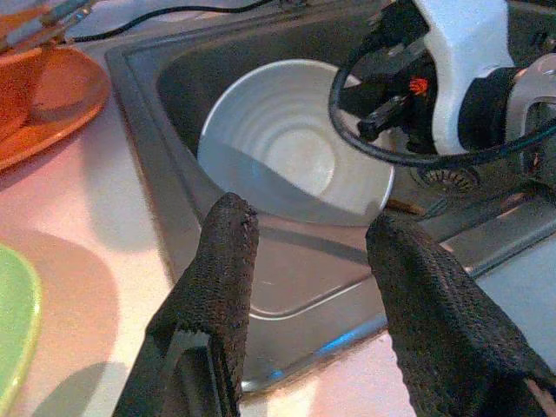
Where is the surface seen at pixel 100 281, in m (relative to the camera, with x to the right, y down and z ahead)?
(-0.086, 0.033, 0.170)

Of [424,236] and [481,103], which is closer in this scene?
[424,236]

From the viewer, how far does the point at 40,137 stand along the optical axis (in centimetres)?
26.1

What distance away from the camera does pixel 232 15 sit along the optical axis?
18.01 inches

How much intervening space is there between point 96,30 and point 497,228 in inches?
18.65

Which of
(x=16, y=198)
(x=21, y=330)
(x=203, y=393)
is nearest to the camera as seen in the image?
(x=203, y=393)

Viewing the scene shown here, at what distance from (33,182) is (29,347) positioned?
0.135 metres

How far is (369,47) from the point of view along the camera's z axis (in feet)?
0.565

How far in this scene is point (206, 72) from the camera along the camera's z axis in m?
0.412

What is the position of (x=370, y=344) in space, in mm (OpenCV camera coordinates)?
(36, 51, 137)

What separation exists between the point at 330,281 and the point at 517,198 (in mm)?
116

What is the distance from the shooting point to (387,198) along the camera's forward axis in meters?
0.287

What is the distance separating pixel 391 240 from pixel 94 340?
0.428ft

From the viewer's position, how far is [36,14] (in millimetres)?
285

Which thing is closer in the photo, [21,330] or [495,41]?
[21,330]

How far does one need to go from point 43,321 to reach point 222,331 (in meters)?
0.136

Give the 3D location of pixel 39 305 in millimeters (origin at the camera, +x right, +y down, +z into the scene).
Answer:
(-103, 40, 151)

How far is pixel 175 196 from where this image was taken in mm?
203

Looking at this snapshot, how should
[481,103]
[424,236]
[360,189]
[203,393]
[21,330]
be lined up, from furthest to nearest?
1. [360,189]
2. [481,103]
3. [21,330]
4. [424,236]
5. [203,393]

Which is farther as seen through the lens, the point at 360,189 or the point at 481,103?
the point at 360,189

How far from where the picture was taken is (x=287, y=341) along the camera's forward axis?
0.433ft

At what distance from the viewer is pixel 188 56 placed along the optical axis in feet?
1.302

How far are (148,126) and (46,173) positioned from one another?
76mm
